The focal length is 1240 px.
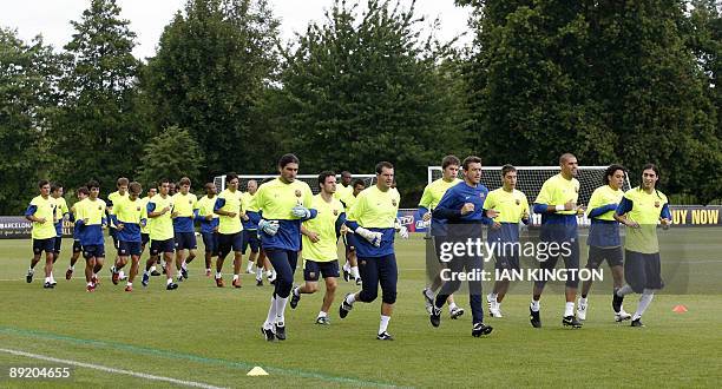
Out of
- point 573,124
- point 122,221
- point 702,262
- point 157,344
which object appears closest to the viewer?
point 157,344

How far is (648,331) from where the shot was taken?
16297mm

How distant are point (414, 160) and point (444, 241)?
50.0 metres

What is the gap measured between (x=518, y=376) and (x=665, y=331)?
16.2ft

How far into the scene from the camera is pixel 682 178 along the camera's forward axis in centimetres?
6925

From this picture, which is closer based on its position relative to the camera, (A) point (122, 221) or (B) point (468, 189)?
(B) point (468, 189)

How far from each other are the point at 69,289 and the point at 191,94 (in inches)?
2038

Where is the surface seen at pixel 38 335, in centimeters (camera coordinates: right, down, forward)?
(-408, 178, 1570)

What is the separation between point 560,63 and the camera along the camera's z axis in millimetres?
66188

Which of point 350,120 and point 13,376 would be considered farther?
point 350,120

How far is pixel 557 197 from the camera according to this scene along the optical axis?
1738 cm

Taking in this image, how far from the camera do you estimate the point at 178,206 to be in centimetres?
2748

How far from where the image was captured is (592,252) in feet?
58.2

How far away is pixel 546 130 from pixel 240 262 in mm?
41241

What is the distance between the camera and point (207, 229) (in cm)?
2888

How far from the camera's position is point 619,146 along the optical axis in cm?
6656

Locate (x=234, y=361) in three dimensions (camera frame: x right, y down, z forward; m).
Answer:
(-1.34, 1.76, 13.10)

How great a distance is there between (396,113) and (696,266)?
3789 cm

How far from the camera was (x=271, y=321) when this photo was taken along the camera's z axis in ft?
50.2

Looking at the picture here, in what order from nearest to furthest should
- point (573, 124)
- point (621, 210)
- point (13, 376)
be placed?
point (13, 376) < point (621, 210) < point (573, 124)

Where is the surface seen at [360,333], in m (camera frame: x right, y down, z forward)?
(-0.01, 1.82, 16.31)

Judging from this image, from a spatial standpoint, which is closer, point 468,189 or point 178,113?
point 468,189

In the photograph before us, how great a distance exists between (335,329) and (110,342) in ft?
10.7
